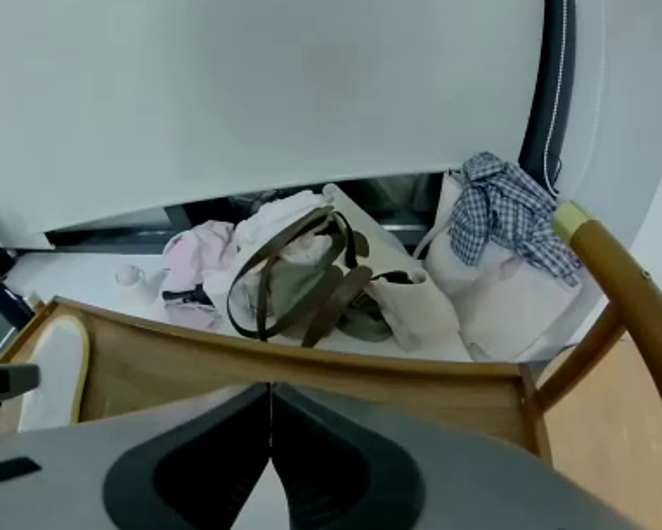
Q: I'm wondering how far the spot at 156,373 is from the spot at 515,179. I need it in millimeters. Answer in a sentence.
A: The actual distance between the spot at 515,179 and the spot at 156,373 is close to 568mm.
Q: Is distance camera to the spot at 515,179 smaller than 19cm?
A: no
